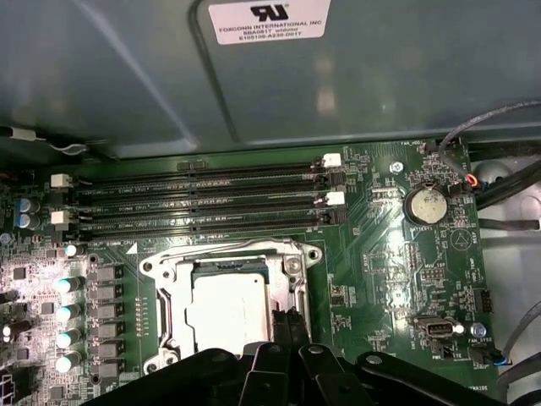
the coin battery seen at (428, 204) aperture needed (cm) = 2.4
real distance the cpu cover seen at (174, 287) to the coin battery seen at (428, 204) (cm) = 14.8
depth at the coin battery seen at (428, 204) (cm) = 18.5
